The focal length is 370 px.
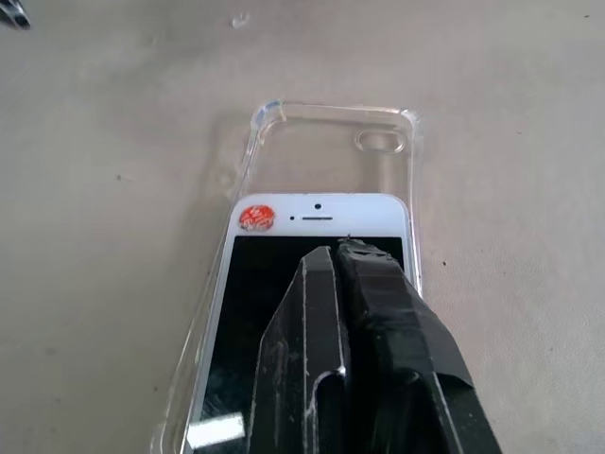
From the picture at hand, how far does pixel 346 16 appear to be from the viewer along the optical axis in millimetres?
172

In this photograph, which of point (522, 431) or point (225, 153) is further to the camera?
point (225, 153)

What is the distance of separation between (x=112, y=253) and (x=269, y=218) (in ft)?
0.193

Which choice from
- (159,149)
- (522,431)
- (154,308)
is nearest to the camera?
(522,431)

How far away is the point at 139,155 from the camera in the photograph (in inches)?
5.94

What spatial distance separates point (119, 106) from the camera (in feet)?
0.536

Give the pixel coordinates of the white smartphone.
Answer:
[268, 274]

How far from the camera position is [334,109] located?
0.150m

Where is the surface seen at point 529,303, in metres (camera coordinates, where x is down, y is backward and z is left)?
(0.023, -0.109, -0.068)

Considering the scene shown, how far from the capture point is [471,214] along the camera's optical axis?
12.4cm

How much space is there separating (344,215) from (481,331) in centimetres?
5.2

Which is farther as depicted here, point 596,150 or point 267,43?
point 267,43

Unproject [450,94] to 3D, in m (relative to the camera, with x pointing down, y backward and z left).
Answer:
(-0.053, -0.147, -0.061)

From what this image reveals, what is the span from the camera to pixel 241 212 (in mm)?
122

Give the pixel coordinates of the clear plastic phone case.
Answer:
(331,150)

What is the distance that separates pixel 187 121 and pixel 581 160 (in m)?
0.149

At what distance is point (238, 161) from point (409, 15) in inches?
4.13

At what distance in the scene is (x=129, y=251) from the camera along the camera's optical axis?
131mm

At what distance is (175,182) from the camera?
0.144m
